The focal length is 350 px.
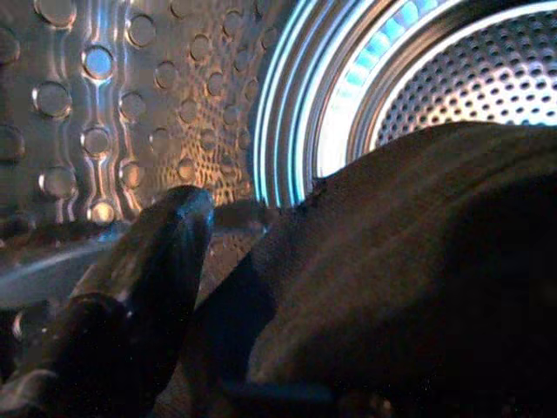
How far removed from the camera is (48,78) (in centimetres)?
24.2

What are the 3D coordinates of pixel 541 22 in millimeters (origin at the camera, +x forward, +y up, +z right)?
(358, 185, 268)

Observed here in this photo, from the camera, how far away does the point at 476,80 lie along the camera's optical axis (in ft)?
1.340

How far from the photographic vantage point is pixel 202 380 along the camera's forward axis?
0.226ft

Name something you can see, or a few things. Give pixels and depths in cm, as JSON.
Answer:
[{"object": "drum", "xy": [131, 114], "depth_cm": 29.7}]

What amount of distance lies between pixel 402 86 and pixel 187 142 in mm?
273

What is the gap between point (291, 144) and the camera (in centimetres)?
45.9

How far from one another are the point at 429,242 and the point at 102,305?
57mm

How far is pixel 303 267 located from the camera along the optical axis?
7.9cm

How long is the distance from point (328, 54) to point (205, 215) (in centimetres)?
38.2

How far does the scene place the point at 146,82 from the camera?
0.303 meters

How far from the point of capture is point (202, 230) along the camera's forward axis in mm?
92

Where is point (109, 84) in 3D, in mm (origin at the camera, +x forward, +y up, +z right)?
(274, 94, -133)

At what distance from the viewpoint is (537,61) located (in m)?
0.377

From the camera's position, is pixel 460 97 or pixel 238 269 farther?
pixel 460 97

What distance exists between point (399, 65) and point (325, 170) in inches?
6.24

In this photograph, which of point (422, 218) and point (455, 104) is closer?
point (422, 218)

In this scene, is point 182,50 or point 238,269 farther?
point 182,50
